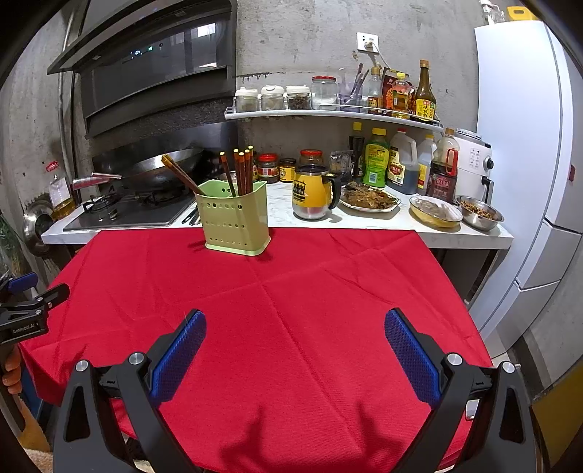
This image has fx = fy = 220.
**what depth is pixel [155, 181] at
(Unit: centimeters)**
Maybe 60.9 cm.

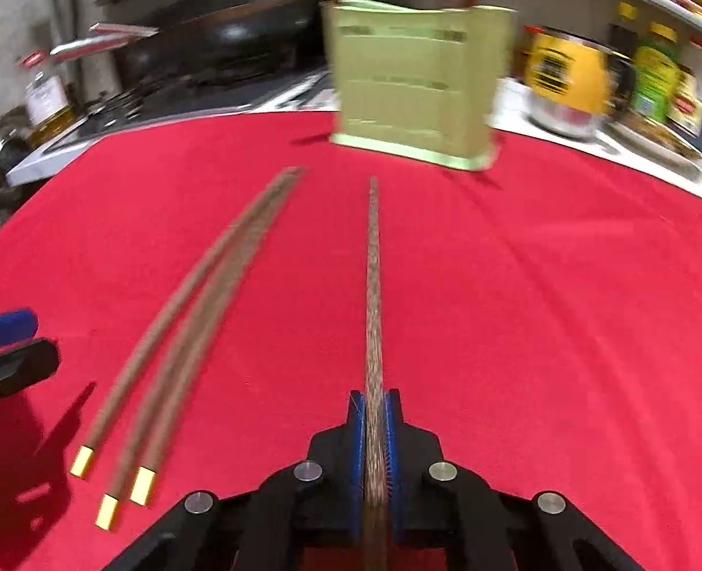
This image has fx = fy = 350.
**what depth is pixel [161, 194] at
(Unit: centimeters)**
Maybe 27.2 cm.

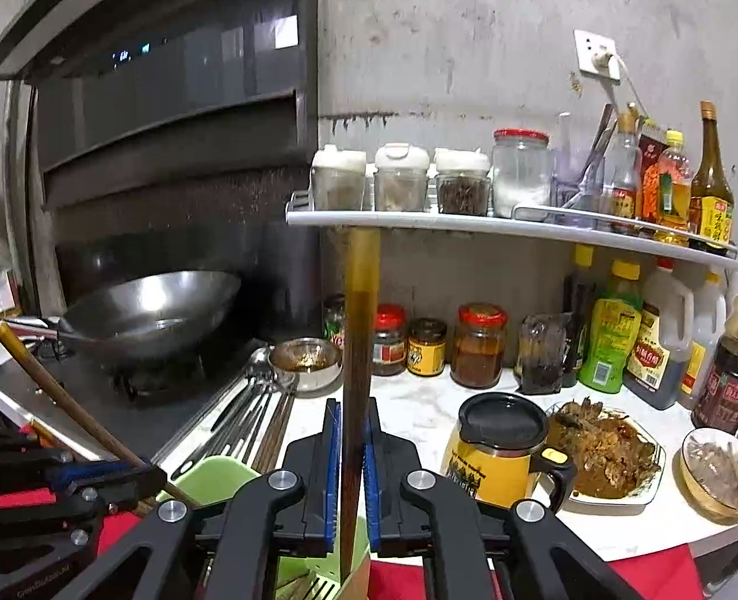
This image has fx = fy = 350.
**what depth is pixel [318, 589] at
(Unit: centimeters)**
Maybe 23.0 cm.

